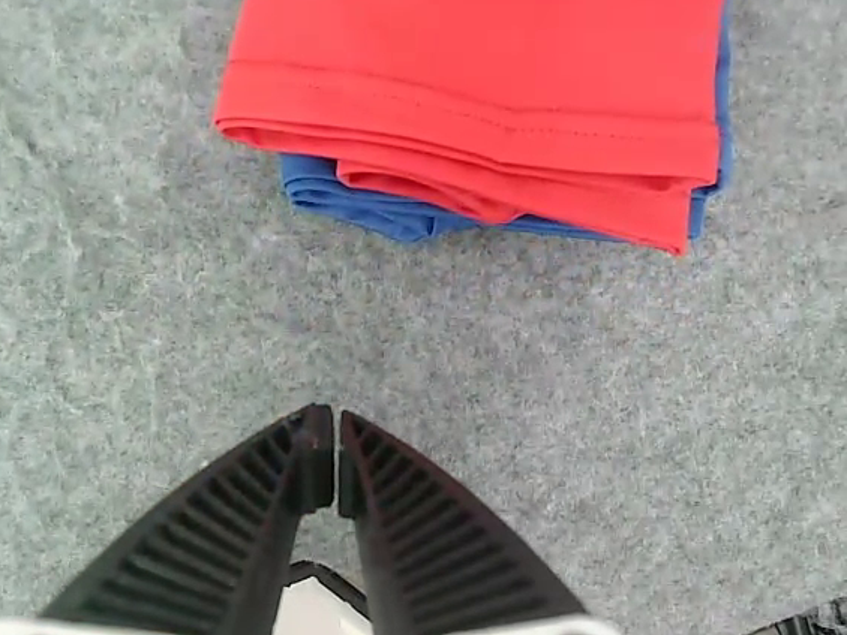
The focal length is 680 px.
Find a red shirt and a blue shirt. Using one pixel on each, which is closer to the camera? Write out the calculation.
Red shirt: at (487, 47), depth: about 18.5 cm
Blue shirt: at (383, 216), depth: about 23.0 cm
Compare the depths: 18.5 < 23.0
Answer: red shirt
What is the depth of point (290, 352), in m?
0.243
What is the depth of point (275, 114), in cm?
19.0
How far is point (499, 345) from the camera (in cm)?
24.7
